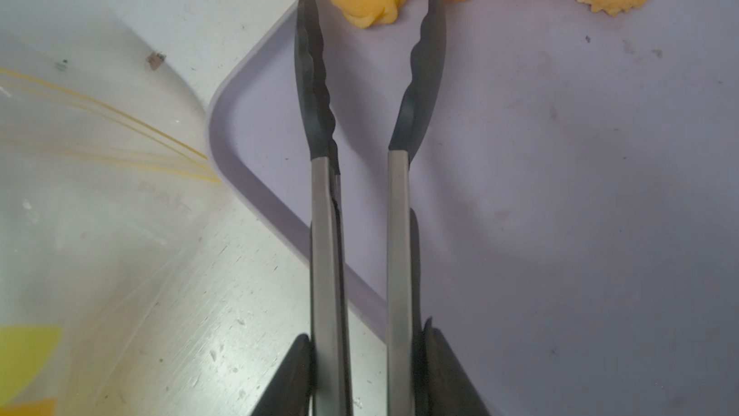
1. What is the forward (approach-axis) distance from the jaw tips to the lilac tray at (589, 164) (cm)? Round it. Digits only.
8
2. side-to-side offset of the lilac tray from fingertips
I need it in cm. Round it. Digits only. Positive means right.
12
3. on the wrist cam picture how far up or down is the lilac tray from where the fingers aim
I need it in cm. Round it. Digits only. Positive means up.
2
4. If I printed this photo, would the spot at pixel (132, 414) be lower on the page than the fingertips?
yes
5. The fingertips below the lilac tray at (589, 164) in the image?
yes
